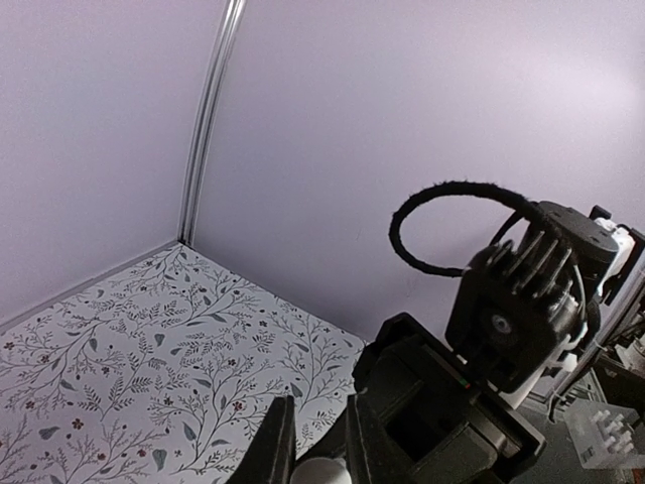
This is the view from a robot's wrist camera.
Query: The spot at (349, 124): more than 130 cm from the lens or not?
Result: No.
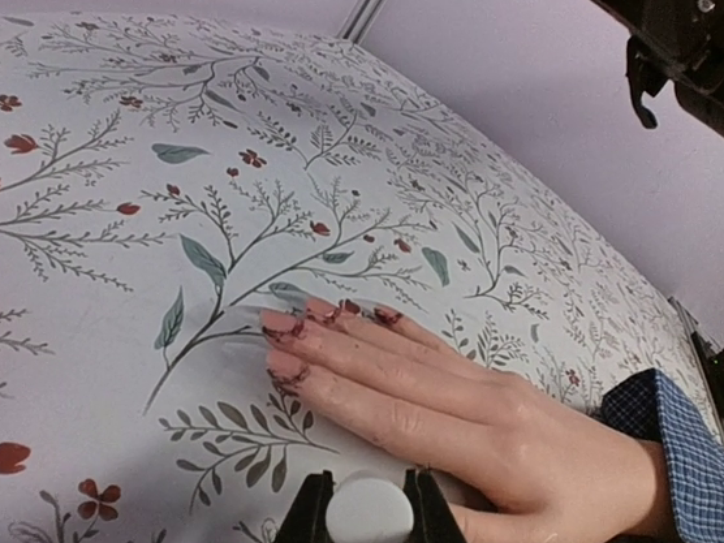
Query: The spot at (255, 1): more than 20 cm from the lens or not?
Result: Yes.
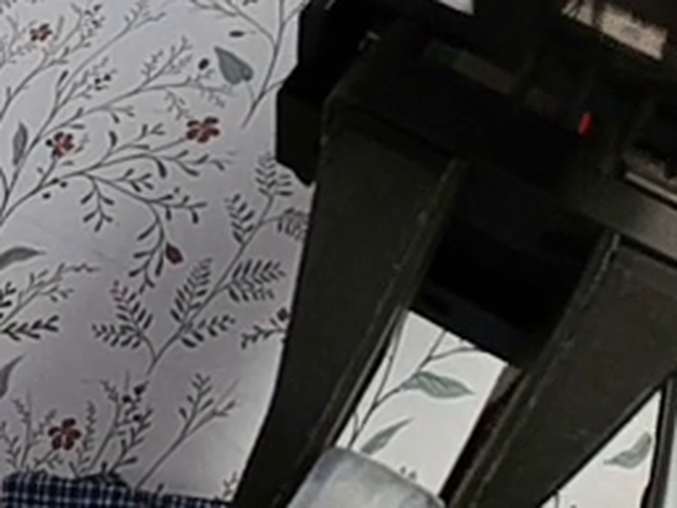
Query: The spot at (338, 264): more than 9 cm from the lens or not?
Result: Yes.
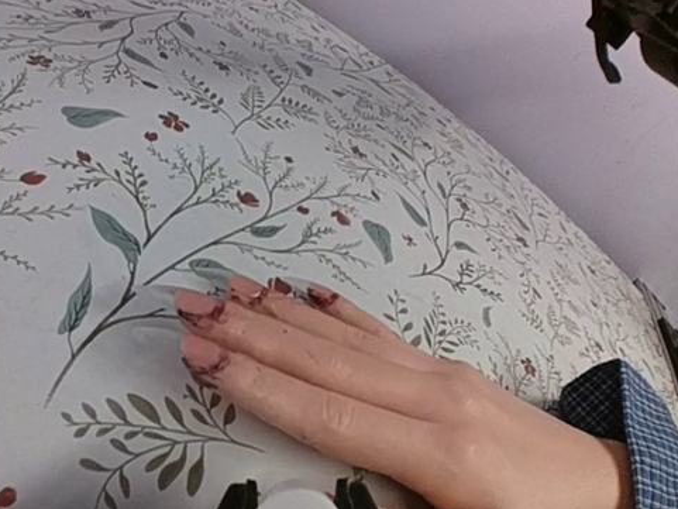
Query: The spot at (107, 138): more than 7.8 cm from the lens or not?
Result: Yes.
